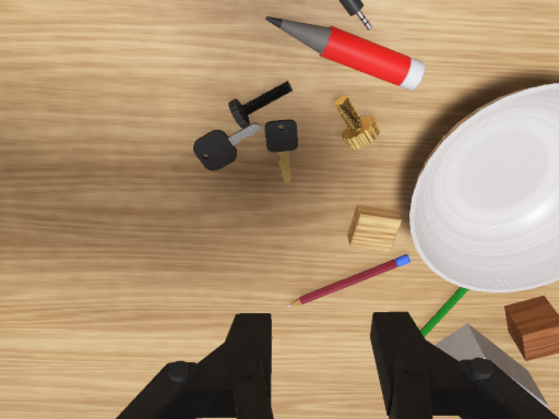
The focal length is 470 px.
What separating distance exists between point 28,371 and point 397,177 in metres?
0.39

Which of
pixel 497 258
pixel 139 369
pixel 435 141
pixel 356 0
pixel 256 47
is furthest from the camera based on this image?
pixel 139 369

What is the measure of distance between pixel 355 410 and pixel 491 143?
318 millimetres

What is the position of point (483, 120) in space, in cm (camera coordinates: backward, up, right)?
(-31.6, 6.0, 13.8)

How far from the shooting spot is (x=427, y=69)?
30.7 cm

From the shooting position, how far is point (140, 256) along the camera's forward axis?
382 mm

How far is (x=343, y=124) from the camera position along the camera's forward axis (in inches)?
12.83

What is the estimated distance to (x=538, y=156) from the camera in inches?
13.32

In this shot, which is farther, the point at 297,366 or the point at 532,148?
the point at 297,366

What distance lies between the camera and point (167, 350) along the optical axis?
441 mm

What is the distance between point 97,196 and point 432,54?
0.26m

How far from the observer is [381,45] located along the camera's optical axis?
0.978 feet

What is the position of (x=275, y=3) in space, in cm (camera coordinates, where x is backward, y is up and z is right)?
(-28.3, 12.5, -0.2)

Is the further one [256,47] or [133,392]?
[133,392]

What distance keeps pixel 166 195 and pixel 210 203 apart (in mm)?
33

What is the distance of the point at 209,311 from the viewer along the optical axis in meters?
0.42

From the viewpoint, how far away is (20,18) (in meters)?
0.28
